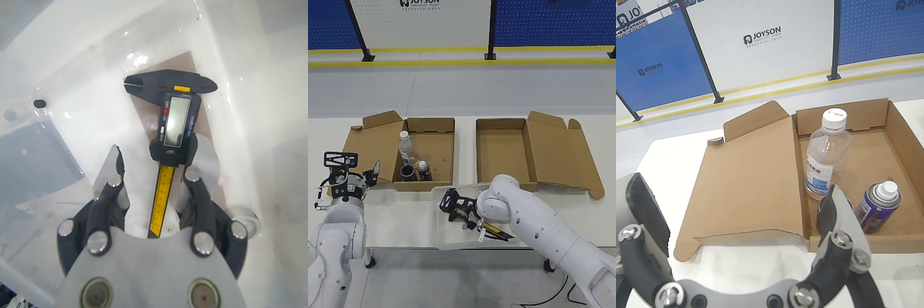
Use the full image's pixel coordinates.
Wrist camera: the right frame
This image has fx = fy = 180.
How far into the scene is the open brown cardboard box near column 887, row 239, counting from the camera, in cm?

26 cm.

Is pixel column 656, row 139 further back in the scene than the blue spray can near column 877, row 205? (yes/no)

Yes.

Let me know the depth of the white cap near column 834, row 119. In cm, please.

26 cm.

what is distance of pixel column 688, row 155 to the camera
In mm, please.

538 mm.

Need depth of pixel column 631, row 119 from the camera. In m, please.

2.64 m.

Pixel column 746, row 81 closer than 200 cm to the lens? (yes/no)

No.

